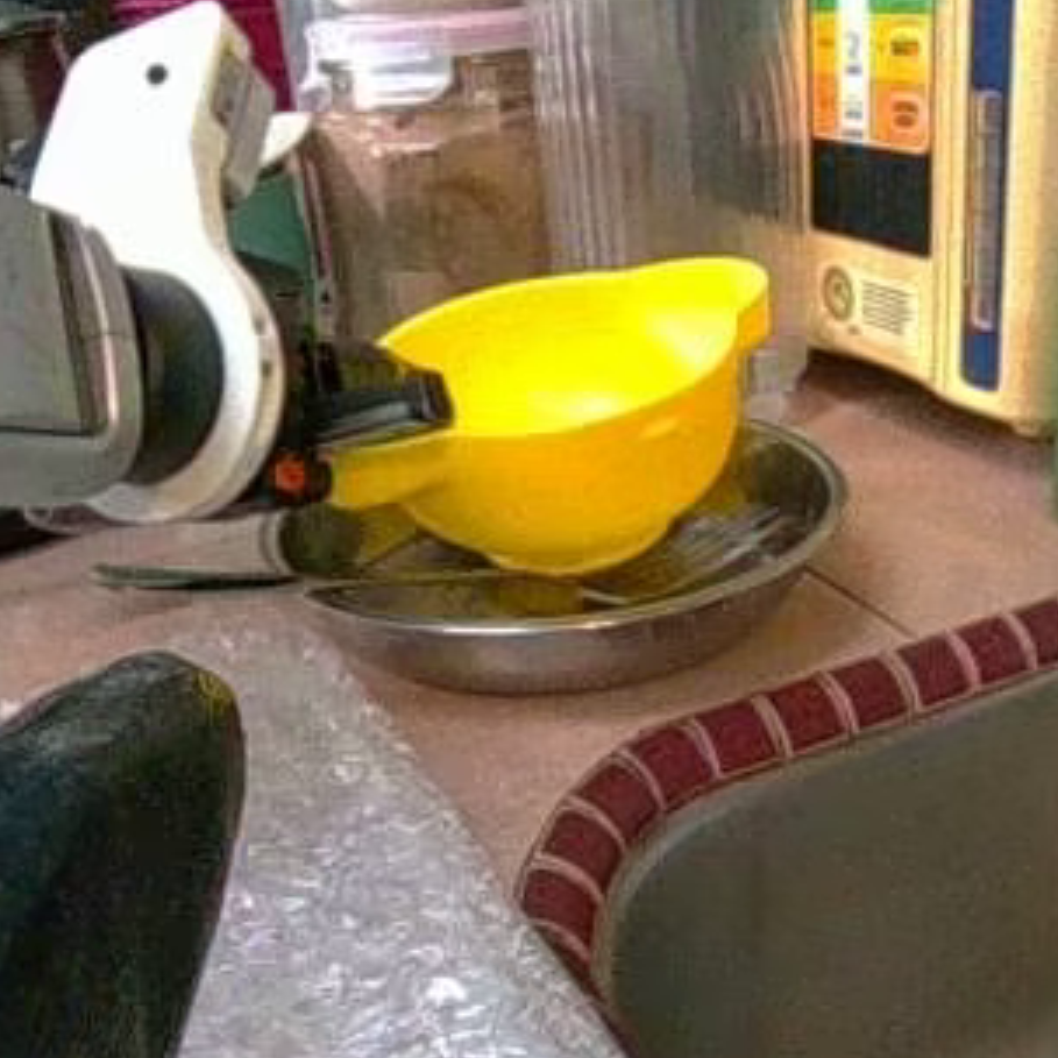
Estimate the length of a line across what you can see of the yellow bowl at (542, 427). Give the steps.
Real span: about 10.3 cm
Edges: (337, 455), (739, 401)
Apparent span = sqrt((739 - 337)^2 + (455 - 401)^2) = 406 px
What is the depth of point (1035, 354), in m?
0.417
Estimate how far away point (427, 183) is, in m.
0.506
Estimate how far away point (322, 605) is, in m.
0.348
